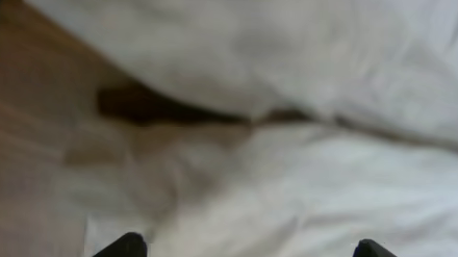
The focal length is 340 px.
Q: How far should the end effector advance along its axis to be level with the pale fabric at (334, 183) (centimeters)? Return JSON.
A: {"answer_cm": 10.2}
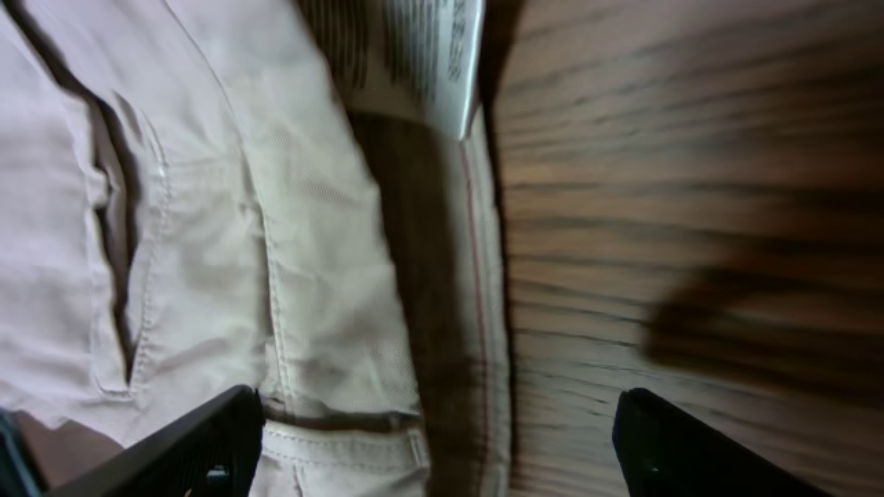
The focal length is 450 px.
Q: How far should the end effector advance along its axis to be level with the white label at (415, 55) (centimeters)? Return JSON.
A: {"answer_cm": 3.9}
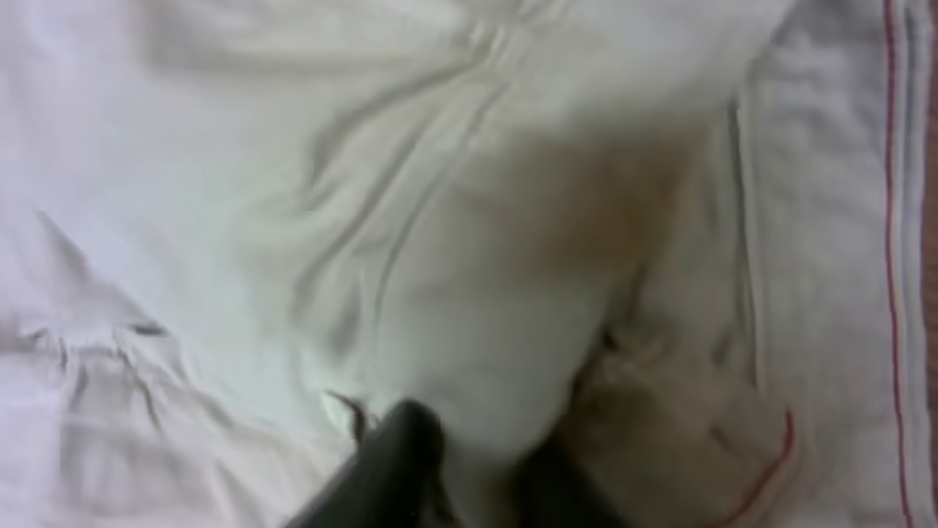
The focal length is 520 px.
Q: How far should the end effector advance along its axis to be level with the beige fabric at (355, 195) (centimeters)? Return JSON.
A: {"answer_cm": 8.7}
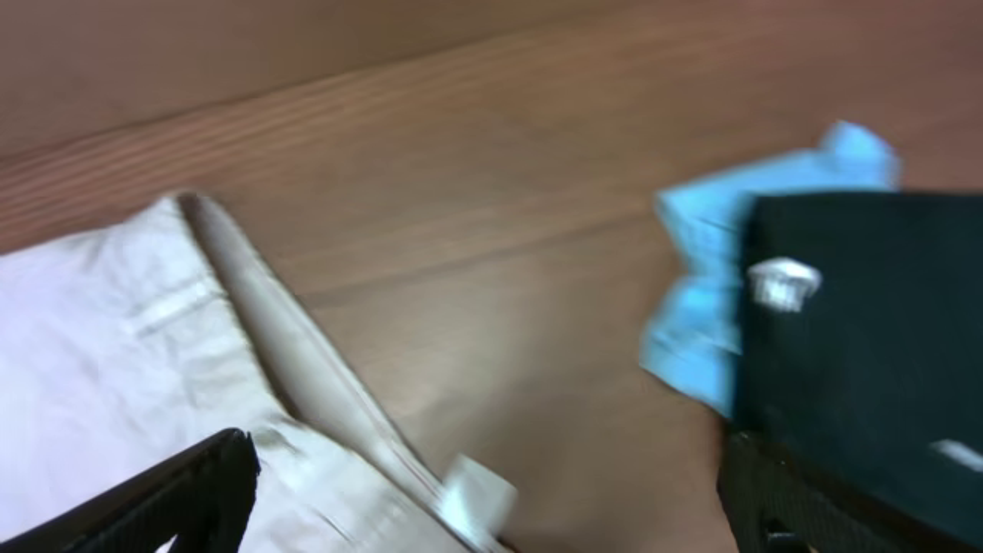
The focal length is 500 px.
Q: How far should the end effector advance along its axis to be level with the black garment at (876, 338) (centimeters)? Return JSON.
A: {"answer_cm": 14.5}
